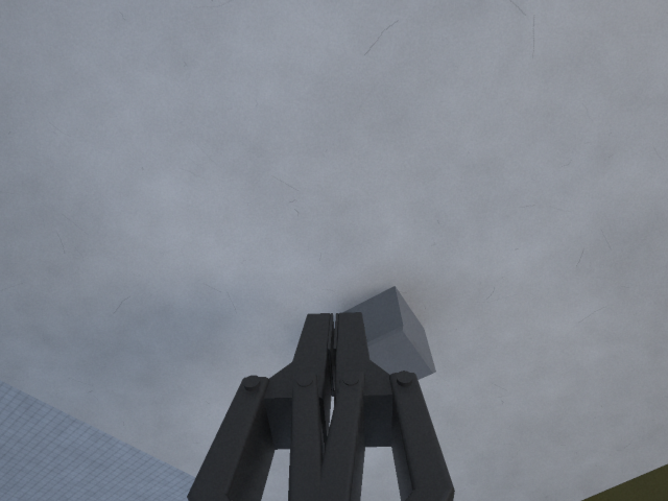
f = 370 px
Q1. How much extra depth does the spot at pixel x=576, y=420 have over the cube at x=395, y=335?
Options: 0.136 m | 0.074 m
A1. 0.074 m

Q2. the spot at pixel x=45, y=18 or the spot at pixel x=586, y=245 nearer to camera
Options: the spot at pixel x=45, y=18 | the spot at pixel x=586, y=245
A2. the spot at pixel x=45, y=18

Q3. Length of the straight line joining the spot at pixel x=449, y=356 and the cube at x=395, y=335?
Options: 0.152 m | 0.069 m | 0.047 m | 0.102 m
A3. 0.069 m

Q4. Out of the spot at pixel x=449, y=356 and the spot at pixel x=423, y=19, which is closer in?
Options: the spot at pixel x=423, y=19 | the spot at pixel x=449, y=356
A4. the spot at pixel x=423, y=19

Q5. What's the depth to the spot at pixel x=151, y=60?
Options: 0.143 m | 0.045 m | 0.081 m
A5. 0.143 m

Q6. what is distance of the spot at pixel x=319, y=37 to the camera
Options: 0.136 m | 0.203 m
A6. 0.136 m

